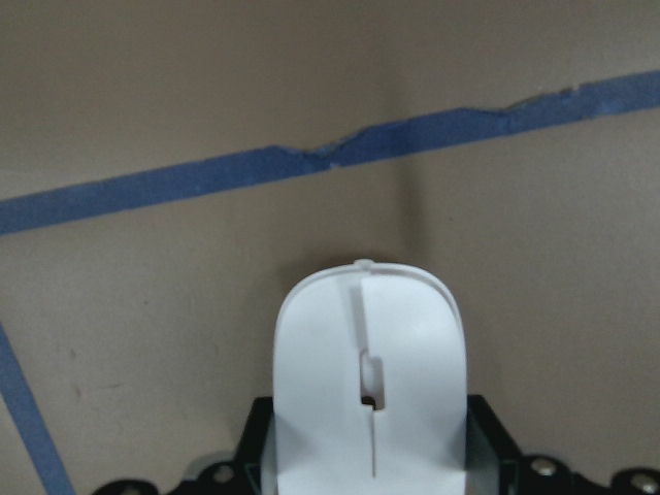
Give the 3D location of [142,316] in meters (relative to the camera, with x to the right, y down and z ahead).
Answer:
(-0.061, 0.023, 0.150)

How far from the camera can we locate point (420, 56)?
5.12 inches

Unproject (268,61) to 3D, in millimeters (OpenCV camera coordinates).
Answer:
(-18, -50, 129)

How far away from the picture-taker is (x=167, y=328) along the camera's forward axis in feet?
0.498

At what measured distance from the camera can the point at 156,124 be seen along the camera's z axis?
0.438 ft

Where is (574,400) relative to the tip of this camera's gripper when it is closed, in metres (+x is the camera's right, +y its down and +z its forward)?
(0.071, -0.006, 0.004)

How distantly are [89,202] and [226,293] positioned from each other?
0.048 metres

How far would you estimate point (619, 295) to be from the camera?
152mm

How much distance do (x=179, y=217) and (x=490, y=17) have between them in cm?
10.3

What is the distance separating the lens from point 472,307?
0.499ft

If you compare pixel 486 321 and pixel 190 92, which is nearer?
pixel 190 92

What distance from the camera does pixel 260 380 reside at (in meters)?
0.158

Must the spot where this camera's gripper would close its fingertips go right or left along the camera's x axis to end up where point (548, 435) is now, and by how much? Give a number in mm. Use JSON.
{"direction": "right", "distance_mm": 64}

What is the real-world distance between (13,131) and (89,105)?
2.3 centimetres

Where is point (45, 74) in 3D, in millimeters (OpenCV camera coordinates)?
(-79, -46, 129)

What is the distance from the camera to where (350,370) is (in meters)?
0.136

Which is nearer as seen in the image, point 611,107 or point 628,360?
point 611,107

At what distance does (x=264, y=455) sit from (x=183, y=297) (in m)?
0.054

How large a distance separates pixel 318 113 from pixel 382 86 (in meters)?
0.019

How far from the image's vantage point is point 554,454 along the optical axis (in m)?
0.170

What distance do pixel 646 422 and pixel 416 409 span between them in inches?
3.64

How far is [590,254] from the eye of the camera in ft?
0.485

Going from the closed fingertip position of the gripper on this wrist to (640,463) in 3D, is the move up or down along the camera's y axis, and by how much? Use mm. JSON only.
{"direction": "down", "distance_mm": 20}

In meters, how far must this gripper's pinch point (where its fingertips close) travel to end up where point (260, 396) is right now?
0.037

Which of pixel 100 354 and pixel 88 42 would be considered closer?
pixel 88 42
